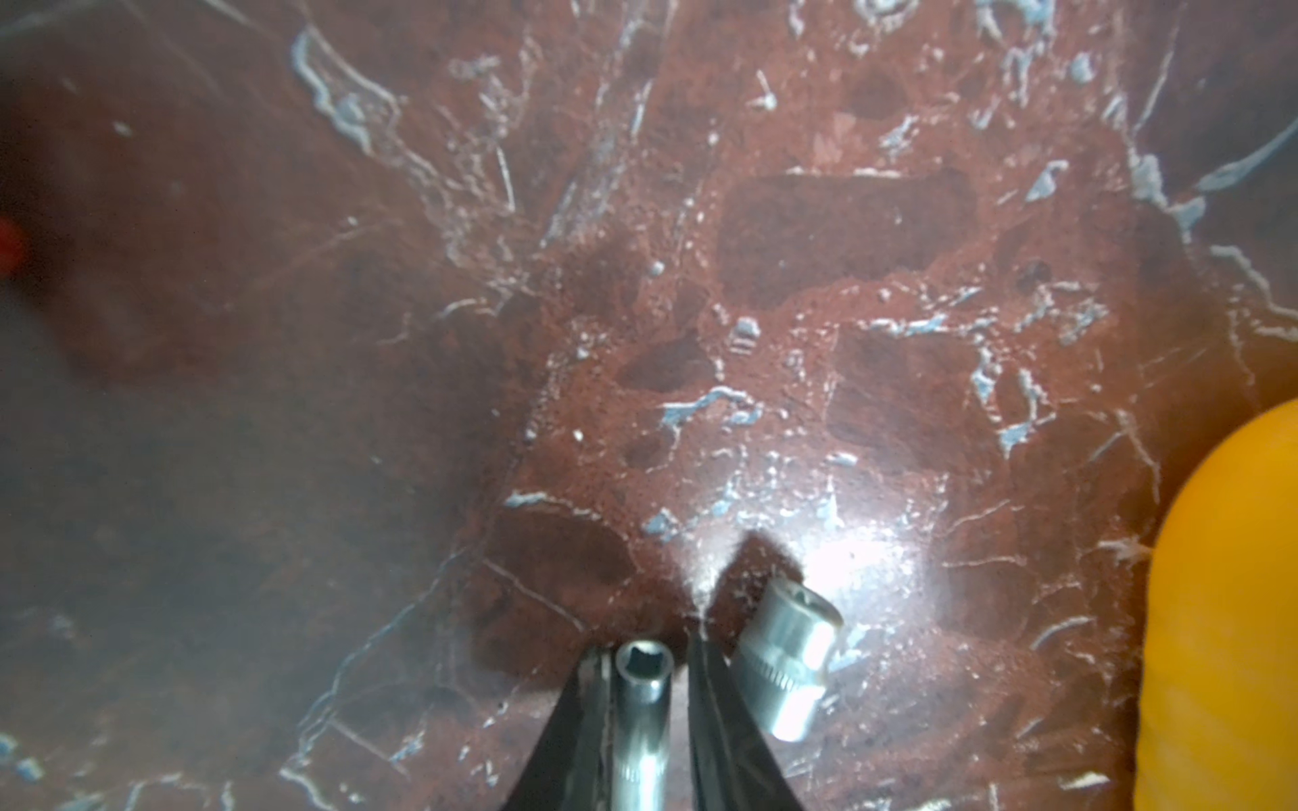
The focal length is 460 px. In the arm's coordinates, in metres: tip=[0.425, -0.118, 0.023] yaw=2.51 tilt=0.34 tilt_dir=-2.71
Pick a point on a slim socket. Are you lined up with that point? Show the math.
Slim socket: pixel (639, 703)
Going straight down, the gripper lands at: (648, 661)
Error right in the image ≈ -0.003 m
Error up in the image ≈ -0.002 m
Image right, in the arm's axes = (cos(yaw), sin(yaw)) = (cos(2.51), sin(2.51)) = (-0.807, 0.590)
Image up, in the arm's axes = (-sin(yaw), cos(yaw)) = (-0.590, -0.807)
Move = error right · image right + error up · image up = -0.003 · (-0.807, 0.590) + (-0.002) · (-0.590, -0.807) = (0.004, 0.000) m
Goal = tip + move = (0.425, -0.118) + (0.004, 0.000) = (0.429, -0.118) m
Length of the move = √(0.004² + 0.000²) = 0.004 m
Lined up (within 0.02 m)? 0.004 < 0.02, so yes
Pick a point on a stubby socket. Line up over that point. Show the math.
Stubby socket: pixel (787, 667)
Going straight down, the gripper lands at: (648, 661)
Error right in the image ≈ 0.026 m
Error up in the image ≈ 0.004 m
Image right, in the arm's axes = (cos(yaw), sin(yaw)) = (cos(2.51), sin(2.51)) = (-0.807, 0.590)
Image up, in the arm's axes = (-sin(yaw), cos(yaw)) = (-0.590, -0.807)
Move = error right · image right + error up · image up = 0.026 · (-0.807, 0.590) + 0.004 · (-0.590, -0.807) = (-0.023, 0.012) m
Goal = tip + move = (0.425, -0.118) + (-0.023, 0.012) = (0.402, -0.106) m
Length of the move = √((-0.023)² + 0.012²) = 0.026 m
Lined up to begin with (within 0.02 m)? 0.026 ≥ 0.02, so no
